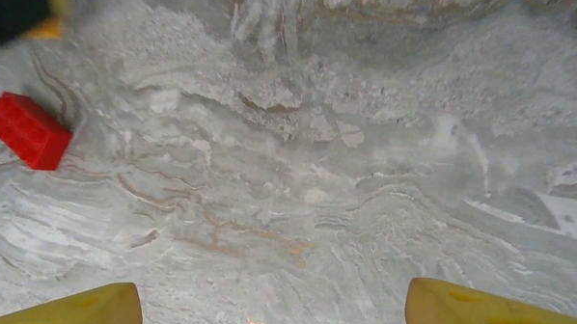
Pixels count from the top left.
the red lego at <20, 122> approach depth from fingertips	7.4 inches.
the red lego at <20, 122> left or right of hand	Left.
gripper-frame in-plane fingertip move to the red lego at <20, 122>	Left: 7.1 inches, down: 0.8 inches.
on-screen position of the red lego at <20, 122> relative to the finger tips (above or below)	Above.
